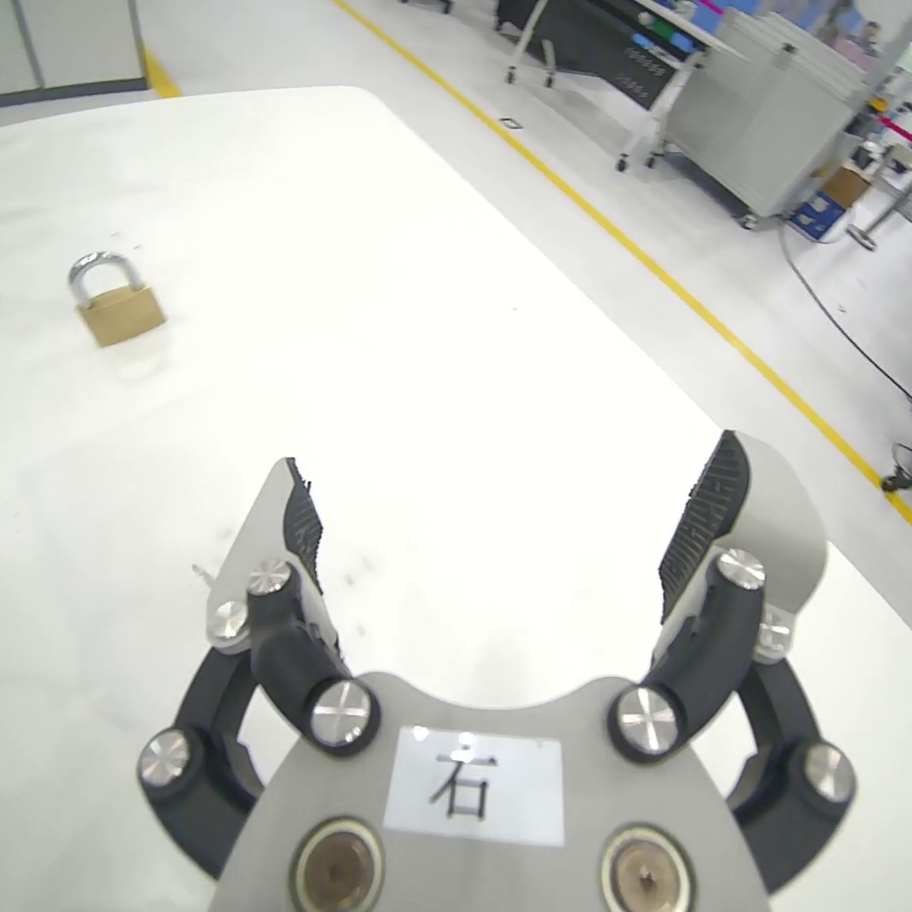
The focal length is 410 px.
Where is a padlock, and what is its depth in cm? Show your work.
Position in the image: (118, 314)
Edges: (92, 253), (132, 338)
Span in pixels = √((132 - 92)² + (338 - 253)²) = 94 px
True span ≈ 5.8 cm
Depth = focal length × true span / span in pixels = 410 × 5.8 / 94 = 25.3 cm
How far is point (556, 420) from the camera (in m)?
0.34
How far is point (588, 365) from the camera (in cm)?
38.8
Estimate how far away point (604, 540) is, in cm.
30.2
